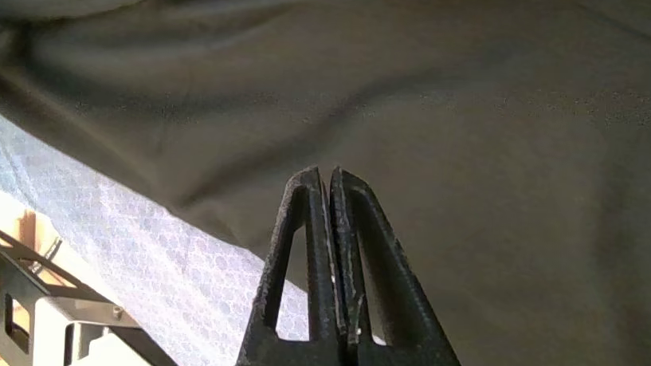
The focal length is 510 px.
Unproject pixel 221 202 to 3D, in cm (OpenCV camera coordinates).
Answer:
(-3.8, 0.7, 18.2)

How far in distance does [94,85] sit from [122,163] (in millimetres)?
36

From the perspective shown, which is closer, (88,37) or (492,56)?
(492,56)

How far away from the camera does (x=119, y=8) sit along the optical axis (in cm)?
19.5

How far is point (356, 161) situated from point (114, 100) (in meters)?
0.11

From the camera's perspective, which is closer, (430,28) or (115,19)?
(430,28)

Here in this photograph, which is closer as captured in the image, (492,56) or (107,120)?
(492,56)

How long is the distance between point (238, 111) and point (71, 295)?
39.6 cm

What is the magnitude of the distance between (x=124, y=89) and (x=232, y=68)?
57 mm

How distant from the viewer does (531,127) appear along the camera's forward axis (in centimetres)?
13.9

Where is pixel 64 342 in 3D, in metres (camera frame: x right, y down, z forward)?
(-0.246, 0.149, 0.457)

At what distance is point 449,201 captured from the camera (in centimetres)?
15.4

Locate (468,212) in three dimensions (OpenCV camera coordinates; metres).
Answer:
(0.041, 0.009, 0.154)

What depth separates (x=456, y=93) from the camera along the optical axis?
146 mm

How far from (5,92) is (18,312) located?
1.176 feet

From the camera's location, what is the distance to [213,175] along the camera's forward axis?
0.18 m

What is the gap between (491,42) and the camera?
0.14 meters

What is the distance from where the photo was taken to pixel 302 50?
16.0 centimetres

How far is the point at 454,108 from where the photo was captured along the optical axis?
147 mm

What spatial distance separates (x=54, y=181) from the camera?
0.919 feet
